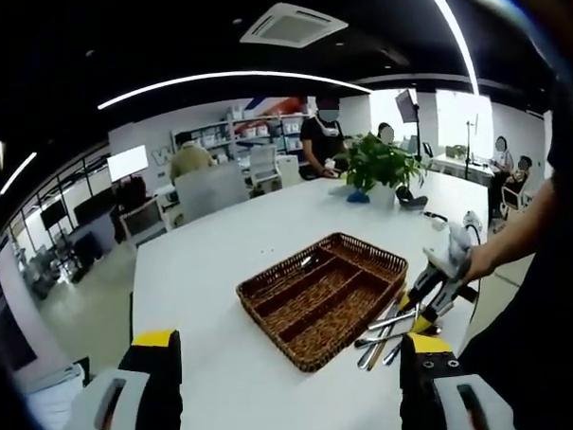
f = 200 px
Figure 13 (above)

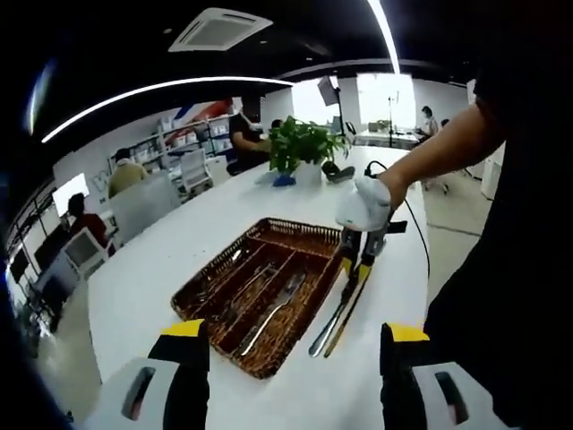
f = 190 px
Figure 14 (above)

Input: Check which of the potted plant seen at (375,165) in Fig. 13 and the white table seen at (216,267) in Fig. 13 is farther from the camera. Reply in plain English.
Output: Of the potted plant seen at (375,165) in Fig. 13 and the white table seen at (216,267) in Fig. 13, the one sitting further away is the potted plant.
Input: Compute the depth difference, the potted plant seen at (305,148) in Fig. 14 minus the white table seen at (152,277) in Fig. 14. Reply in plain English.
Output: Along the depth axis, the potted plant seen at (305,148) in Fig. 14 lies beyond the white table seen at (152,277) in Fig. 14 by 10.8 inches.
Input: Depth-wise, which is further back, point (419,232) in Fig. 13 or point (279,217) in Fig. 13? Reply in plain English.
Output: Of point (419,232) in Fig. 13 and point (279,217) in Fig. 13, the more remote from the camera is point (279,217) in Fig. 13.
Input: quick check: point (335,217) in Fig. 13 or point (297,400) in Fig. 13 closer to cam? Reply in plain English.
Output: Of the two, point (335,217) in Fig. 13 and point (297,400) in Fig. 13, the one nearest the camera is point (297,400) in Fig. 13.
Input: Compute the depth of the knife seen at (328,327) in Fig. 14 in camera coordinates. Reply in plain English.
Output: From the lens, the knife seen at (328,327) in Fig. 14 is about 11.4 inches away.
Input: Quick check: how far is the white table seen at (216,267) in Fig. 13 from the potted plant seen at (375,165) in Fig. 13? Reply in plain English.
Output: The vector from the white table seen at (216,267) in Fig. 13 to the potted plant seen at (375,165) in Fig. 13 has a length of 28.3 inches.
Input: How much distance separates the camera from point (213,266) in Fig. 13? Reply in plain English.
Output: The image puts point (213,266) in Fig. 13 at a depth of 24.4 inches.
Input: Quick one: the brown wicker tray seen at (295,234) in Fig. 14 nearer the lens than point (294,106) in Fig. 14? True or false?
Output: true
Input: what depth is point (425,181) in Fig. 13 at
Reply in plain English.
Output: Point (425,181) in Fig. 13 appears at a camera distance of 48.6 inches.
